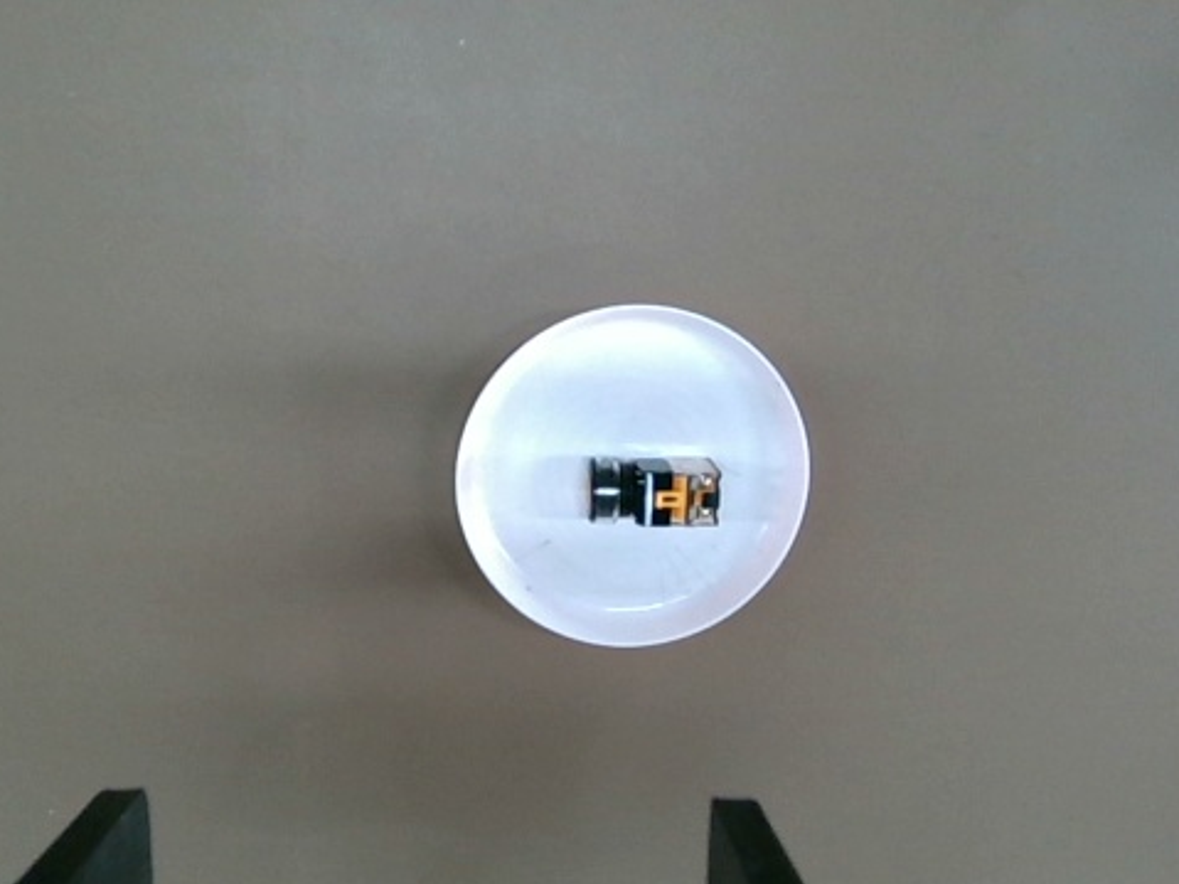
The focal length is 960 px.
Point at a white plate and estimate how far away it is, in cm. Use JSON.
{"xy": [623, 382], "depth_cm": 50.2}
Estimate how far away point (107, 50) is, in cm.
46.0
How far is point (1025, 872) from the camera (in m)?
0.578
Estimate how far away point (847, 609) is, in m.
0.535
